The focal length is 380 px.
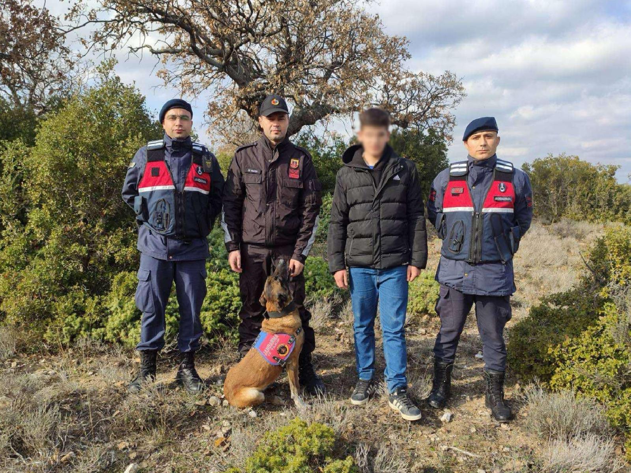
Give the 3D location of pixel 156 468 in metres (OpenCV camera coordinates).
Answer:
(-1.16, 1.69, 2.79)

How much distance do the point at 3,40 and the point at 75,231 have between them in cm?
629

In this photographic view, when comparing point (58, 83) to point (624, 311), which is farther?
point (58, 83)

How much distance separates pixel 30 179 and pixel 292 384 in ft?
14.1

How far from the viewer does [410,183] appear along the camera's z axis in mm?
3184

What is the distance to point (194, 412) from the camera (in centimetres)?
342

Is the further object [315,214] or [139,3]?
[139,3]

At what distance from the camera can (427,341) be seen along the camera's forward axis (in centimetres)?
518

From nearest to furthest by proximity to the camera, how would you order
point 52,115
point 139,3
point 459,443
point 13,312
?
1. point 459,443
2. point 13,312
3. point 52,115
4. point 139,3

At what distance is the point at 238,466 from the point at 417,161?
7.56m

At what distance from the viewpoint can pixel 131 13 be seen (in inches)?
352

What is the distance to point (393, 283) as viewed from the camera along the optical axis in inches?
129

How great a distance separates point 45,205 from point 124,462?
3497mm

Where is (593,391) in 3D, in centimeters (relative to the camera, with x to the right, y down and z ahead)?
(244, 136, 336)

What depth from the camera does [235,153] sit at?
3695mm

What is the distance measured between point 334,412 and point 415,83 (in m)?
2.61

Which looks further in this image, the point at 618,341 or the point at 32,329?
the point at 32,329

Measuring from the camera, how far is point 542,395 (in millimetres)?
3500

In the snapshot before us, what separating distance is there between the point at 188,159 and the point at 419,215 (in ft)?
7.06

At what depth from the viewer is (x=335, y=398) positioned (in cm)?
371

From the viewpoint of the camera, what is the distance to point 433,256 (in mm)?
9164

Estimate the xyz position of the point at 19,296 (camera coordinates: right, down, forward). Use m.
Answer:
(-3.49, 0.71, 4.51)

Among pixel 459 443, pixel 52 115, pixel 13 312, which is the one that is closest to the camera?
pixel 459 443
